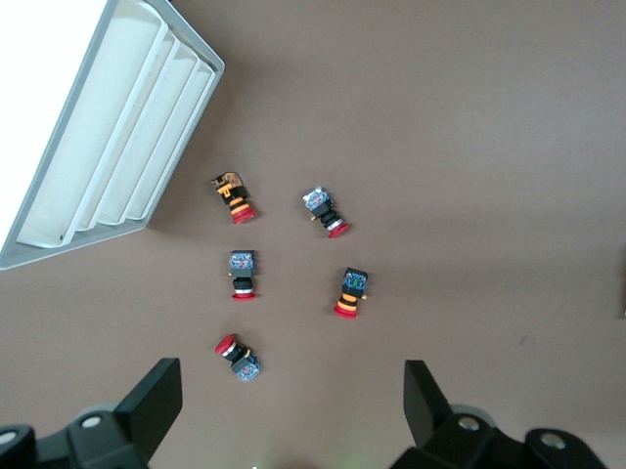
**For this image, determine the depth of point (75, 167).**
Roughly 0.362 metres

**Depth reading at point (78, 100)?**
Roughly 0.322 metres

**What is the Euclidean distance between point (561, 276) and point (50, 71)?**
Roughly 0.715 metres

**Is point (404, 63) nearer to the camera than point (23, 151), or the other way round?**
Point (23, 151)

**Is point (416, 299) further away from the camera than point (50, 71)?**
Yes

**Find the distance between point (561, 276) and the camera.**
Roughly 0.613 metres

**How far is point (404, 63) located from point (23, 151)?**
Roughly 0.490 metres

